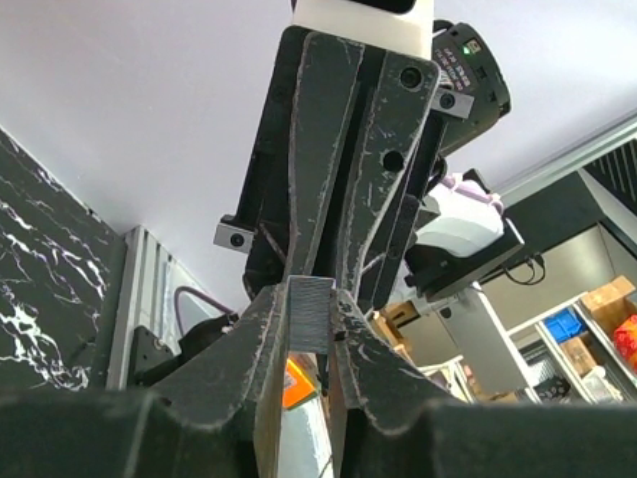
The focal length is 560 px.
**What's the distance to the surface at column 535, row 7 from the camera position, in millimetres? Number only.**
761

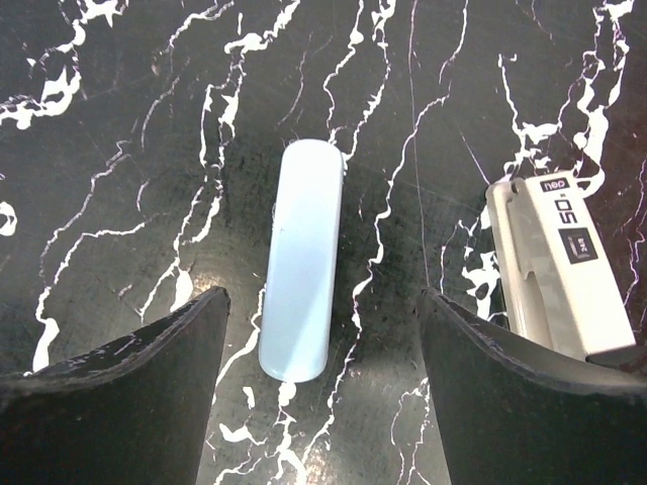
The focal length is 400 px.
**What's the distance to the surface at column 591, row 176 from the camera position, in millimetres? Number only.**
215

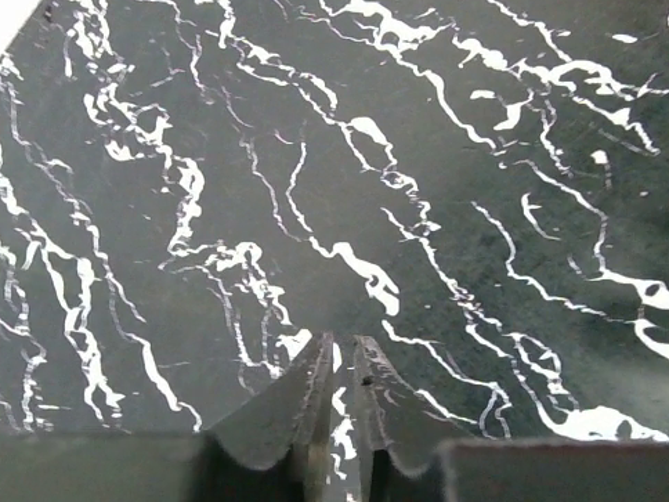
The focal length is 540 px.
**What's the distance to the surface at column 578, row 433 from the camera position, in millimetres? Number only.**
228

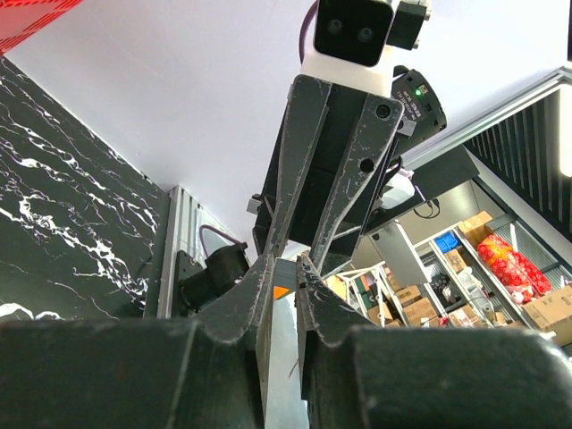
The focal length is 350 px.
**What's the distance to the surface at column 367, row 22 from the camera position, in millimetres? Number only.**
192

